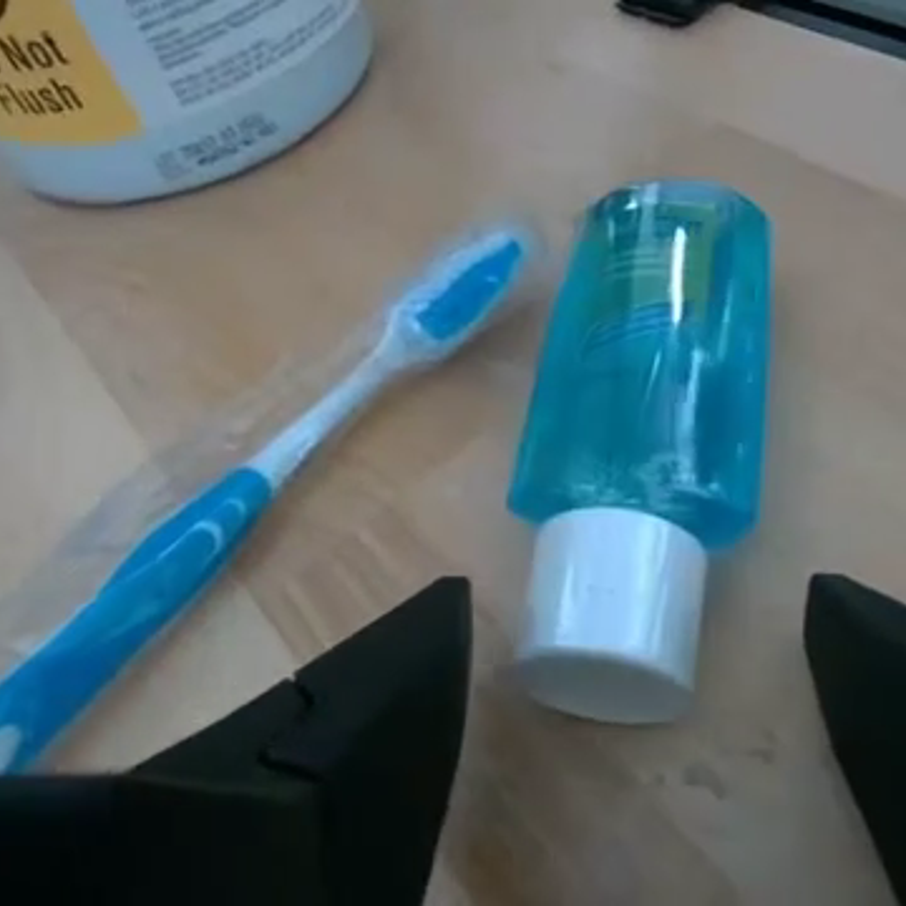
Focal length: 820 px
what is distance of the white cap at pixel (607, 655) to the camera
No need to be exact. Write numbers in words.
Nine centimetres.

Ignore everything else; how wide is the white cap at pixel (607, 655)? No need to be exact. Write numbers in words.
Two centimetres.

